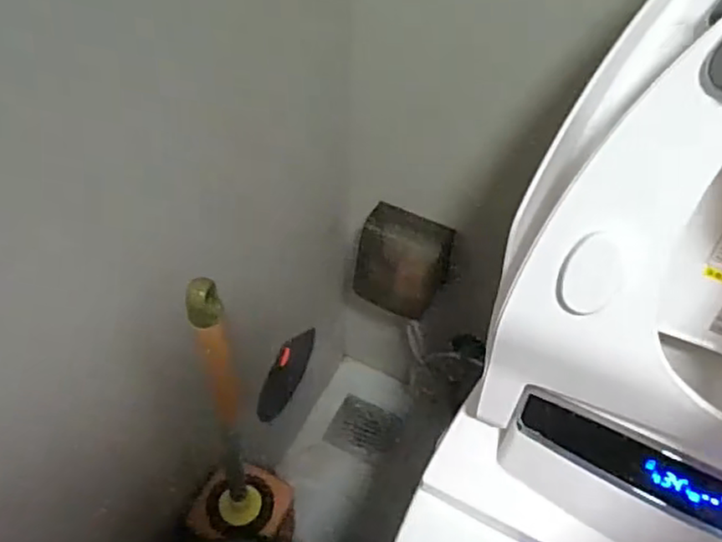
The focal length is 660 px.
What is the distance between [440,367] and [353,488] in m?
0.280

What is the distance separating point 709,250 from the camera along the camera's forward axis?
0.529 m

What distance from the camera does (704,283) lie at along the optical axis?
1.765 ft

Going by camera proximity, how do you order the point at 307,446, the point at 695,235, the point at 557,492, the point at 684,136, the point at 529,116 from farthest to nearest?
the point at 307,446, the point at 529,116, the point at 557,492, the point at 695,235, the point at 684,136

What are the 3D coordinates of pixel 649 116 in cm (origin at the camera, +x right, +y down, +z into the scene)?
(19.5, -10.5, 44.4)

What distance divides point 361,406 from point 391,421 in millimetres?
61

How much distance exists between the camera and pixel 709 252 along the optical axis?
528 millimetres

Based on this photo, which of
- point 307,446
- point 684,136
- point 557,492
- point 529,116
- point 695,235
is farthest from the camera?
point 307,446

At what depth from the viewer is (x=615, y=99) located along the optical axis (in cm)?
49.8

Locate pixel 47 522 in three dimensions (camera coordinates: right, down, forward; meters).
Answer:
(-0.283, 0.227, 0.593)

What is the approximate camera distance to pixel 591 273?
48.5 cm

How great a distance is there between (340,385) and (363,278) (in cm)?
36.0

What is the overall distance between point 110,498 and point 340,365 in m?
0.537

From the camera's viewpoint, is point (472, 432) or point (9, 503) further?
point (472, 432)

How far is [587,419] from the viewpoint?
576 millimetres

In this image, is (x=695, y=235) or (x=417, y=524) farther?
(x=417, y=524)

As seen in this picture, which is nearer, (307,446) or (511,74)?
(511,74)

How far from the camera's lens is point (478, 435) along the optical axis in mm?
637

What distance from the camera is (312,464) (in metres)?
1.086

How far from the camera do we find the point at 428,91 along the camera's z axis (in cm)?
68.1

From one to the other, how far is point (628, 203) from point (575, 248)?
0.048 metres

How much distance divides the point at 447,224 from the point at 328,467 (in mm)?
508

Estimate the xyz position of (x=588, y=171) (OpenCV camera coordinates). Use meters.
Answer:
(0.162, -0.071, 0.468)
